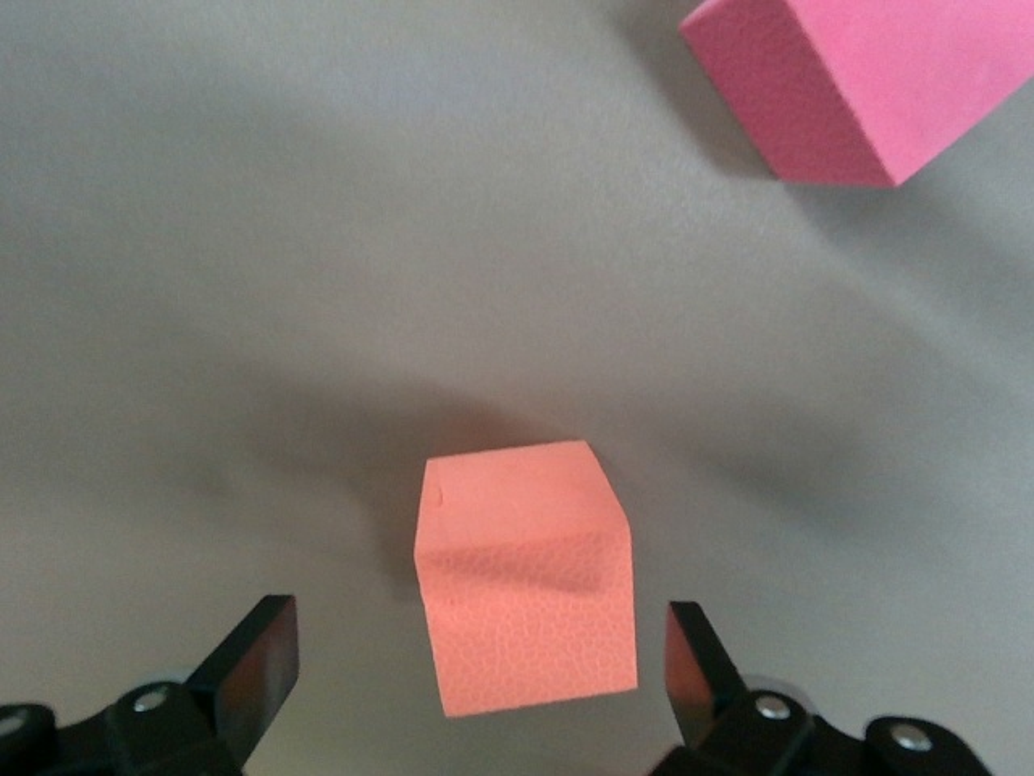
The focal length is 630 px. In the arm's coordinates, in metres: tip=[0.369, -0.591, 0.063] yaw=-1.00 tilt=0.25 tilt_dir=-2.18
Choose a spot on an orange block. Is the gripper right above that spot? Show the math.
Orange block: at (522, 553)
Going straight down, the gripper lands at: (481, 617)
Gap right in the picture ≈ 0.012 m
Gap up in the picture ≈ 0.020 m
Picture right, in the arm's axes = (cos(yaw), sin(yaw)) = (cos(-1.00), sin(-1.00)) = (0.540, -0.841)
Picture up, in the arm's axes = (-sin(yaw), cos(yaw)) = (0.841, 0.540)
Move = gap right × picture right + gap up × picture up = 0.012 × (0.540, -0.841) + 0.020 × (0.841, 0.540) = (0.023, 0.001) m
New position = tip + move = (0.369, -0.591) + (0.023, 0.001) = (0.392, -0.590) m
Length of the move = √(0.023² + 0.001²) = 0.023 m
Lined up (within 0.02 m)? 0.023 ≥ 0.02, so no
